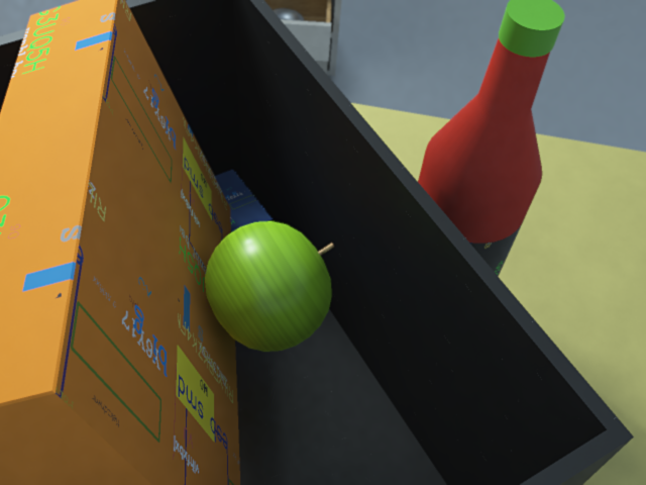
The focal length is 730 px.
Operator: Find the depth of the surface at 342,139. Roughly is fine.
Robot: About 46 centimeters.
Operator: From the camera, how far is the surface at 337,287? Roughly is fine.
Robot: I'd estimate 57 centimeters.
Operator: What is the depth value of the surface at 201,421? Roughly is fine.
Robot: 37 centimeters from the camera.
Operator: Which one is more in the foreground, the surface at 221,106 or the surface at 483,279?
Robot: The surface at 483,279 is nearer.
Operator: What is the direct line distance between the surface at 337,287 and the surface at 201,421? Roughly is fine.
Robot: Just about 22 centimeters.
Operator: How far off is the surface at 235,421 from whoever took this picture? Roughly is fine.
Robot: Roughly 43 centimeters from the viewpoint.
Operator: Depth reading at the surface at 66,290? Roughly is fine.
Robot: Close to 26 centimeters.
